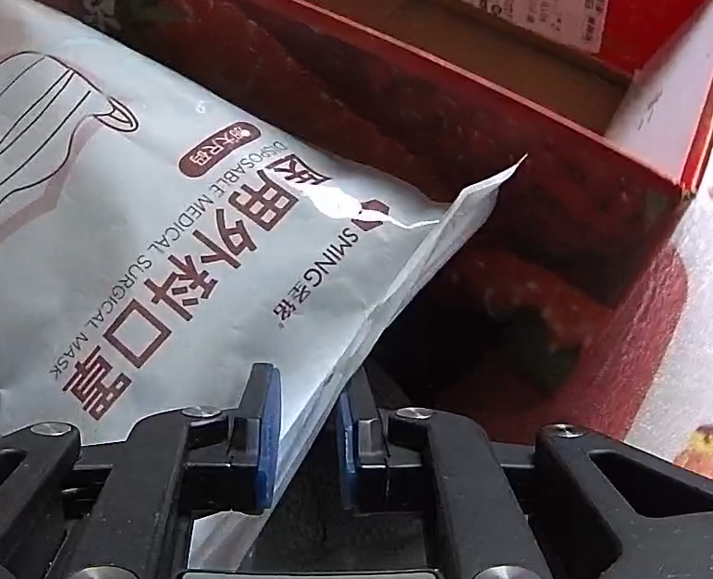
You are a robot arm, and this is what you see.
> In this picture, how far from the camera is the spot at pixel (222, 42)? (Unit: cm) Tell me briefly.
I'd estimate 23.6 centimetres.
> In this picture, how far from the camera is the spot at pixel (189, 203)? (Unit: cm) Tell me briefly.
I'd estimate 17.5 centimetres.
> In this picture, how far from the camera is the spot at pixel (499, 136)? (Unit: cm) Tell me briefly.
I'd estimate 19.7 centimetres.
> In this picture, how far from the camera is the spot at pixel (507, 152)? (Unit: cm) Tell me briefly.
I'd estimate 19.9 centimetres.
> In this picture, how far from the camera is the spot at pixel (119, 121)? (Unit: cm) Tell me briefly.
I'd estimate 18.6 centimetres.
> In this picture, how far from the camera is the spot at pixel (576, 326)? (Unit: cm) Tell me briefly.
I'd estimate 23.7 centimetres.
> What's the length of the vector from the spot at pixel (499, 136) to the spot at pixel (507, 152)? (Unit: cm) Tell me briefly.
The distance is about 0.6 centimetres.
> From this vantage point, how far off is the spot at pixel (215, 289)? (Unit: cm) Tell me briefly.
About 16.6 centimetres from the camera.
